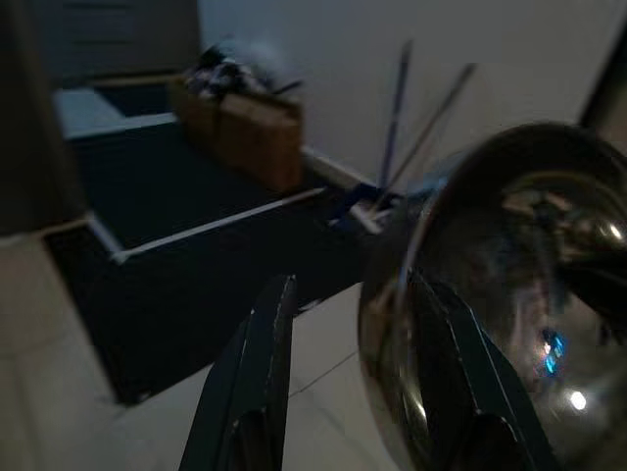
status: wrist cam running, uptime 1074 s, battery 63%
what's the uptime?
1074 s
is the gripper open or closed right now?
it's open, with a clear gap between the two fingers.
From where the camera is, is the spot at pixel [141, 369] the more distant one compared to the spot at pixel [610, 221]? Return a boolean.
true
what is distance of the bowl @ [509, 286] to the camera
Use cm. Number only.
18.3
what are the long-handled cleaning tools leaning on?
they're leaning against the white wall.
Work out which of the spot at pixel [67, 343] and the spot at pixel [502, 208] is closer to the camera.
spot at pixel [502, 208]
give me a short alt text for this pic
a dim room seen from a gripper, with a shiny metal bowl up close and dark mats on a pale tiled floor behind it.
